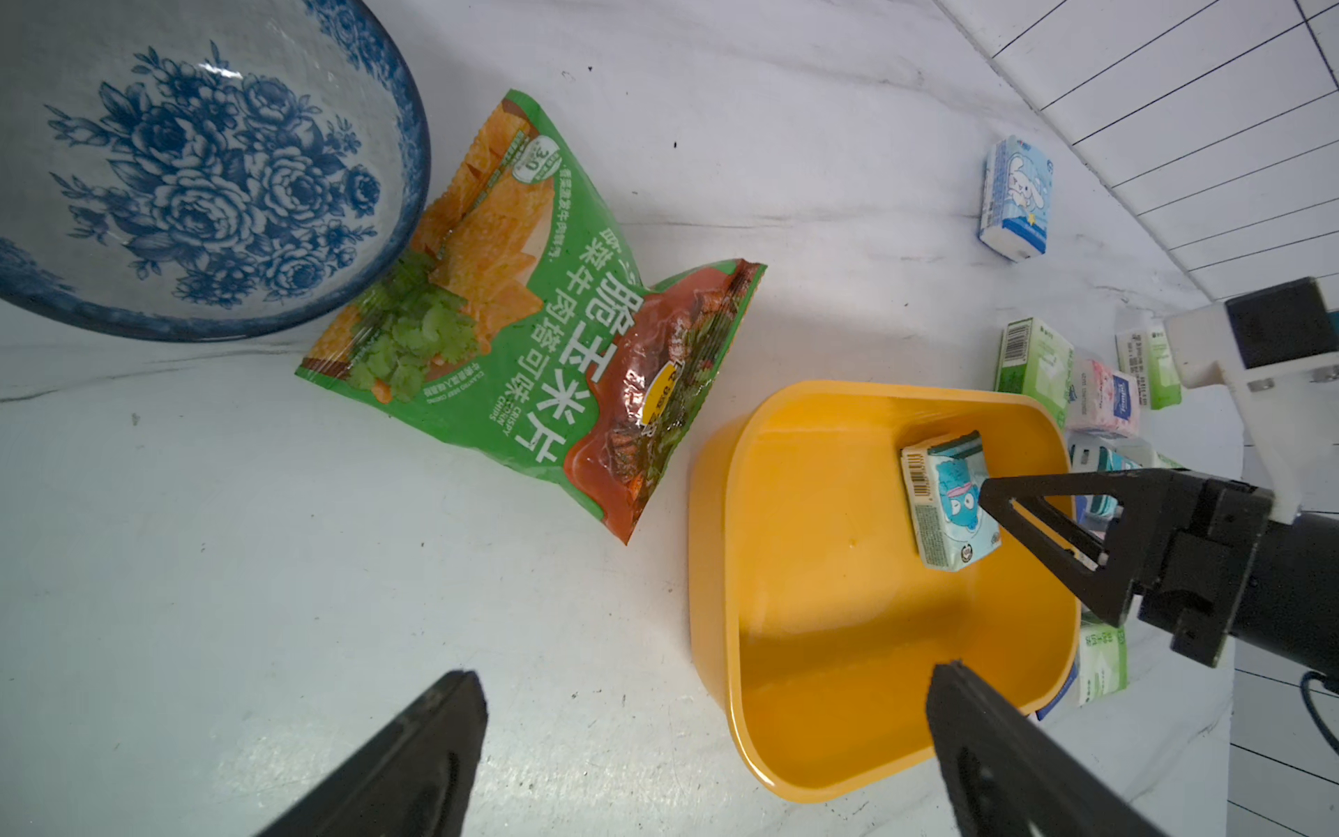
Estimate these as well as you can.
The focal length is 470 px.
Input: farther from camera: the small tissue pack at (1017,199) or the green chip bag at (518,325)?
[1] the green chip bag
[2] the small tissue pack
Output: [2] the small tissue pack
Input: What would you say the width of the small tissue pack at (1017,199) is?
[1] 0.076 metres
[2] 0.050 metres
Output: [2] 0.050 metres
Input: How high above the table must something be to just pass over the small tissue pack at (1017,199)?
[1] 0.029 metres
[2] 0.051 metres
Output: [1] 0.029 metres
